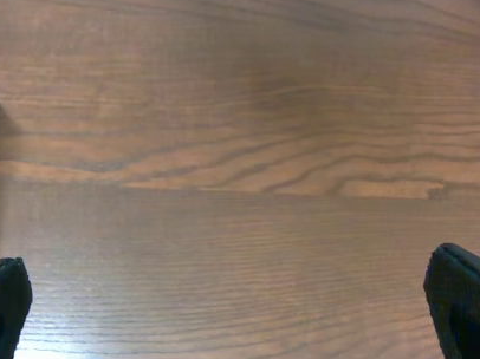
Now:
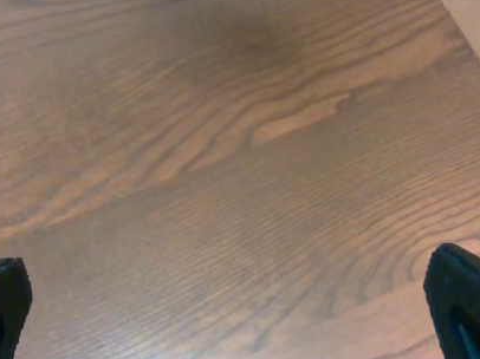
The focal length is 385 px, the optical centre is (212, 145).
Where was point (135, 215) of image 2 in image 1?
[209, 212]
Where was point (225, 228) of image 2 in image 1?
[287, 261]
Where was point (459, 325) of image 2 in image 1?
on the gripper
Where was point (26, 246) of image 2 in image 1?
[96, 196]
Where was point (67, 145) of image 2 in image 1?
[170, 118]
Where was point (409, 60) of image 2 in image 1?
out of view
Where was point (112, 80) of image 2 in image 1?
[235, 75]
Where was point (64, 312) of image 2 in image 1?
[109, 275]
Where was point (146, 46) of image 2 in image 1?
[277, 57]
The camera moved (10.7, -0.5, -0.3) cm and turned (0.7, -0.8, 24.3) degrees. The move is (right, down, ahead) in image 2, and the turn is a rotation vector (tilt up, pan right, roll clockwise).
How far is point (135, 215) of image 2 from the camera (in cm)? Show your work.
Match in image 1: (209, 212)
Lens distortion: small
With the camera's turn undone = (209, 212) rotated by (-0.7, 0.8, -24.3) degrees = (243, 211)
Shift in x = 243 - 135 = 108 px
Pixels from centre = 243 - 212 = 31 px
Depth = (focal length * move right - pixels from centre * move ahead) / shift = (385 * 10.7 - 31 * (-0.3)) / 108 = (4119.5 - (-9.3)) / 108 = 4128.8 / 108 = 38.2 cm
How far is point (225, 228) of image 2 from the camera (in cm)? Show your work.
Match in image 1: (287, 261)
Lens distortion: small
With the camera's turn undone = (287, 261) rotated by (-0.7, 0.8, -24.3) degrees = (335, 224)
Shift in x = 335 - 225 = 110 px
Pixels from centre = 335 - 212 = 123 px
Depth = (focal length * move right - pixels from centre * move ahead) / shift = (385 * 10.7 - 123 * (-0.3)) / 110 = (4119.5 - (-36.9)) / 110 = 4156.4 / 110 = 37.8 cm
